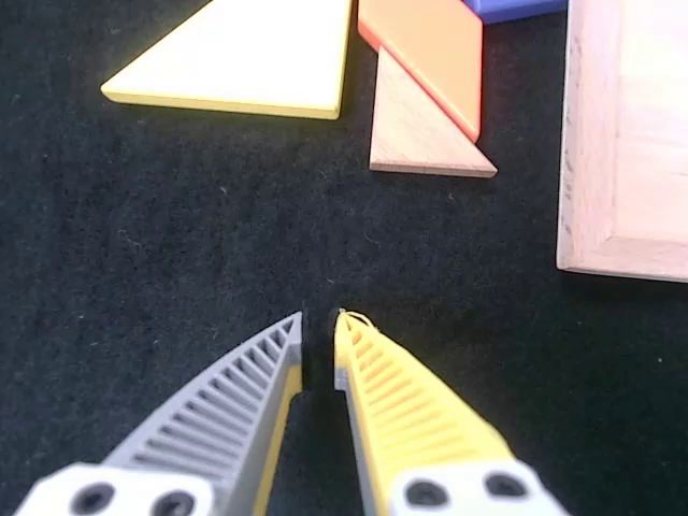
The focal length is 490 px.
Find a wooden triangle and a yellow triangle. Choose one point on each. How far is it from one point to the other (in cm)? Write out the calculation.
Wooden triangle: pixel (418, 133), depth: about 13.7 cm
Yellow triangle: pixel (253, 55), depth: about 14.2 cm
Gap in the image plane: about 5.3 cm
Depth gap = 14.2 - 13.7 = 0.5 cm
Straight-line distance = sqrt(gap in the image plane^2 + depth gap^2) = sqrt(5.3^2 + 0.5^2) = 5.3 cm
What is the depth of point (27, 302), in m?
0.138
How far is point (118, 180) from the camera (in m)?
0.139
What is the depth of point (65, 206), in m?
0.140
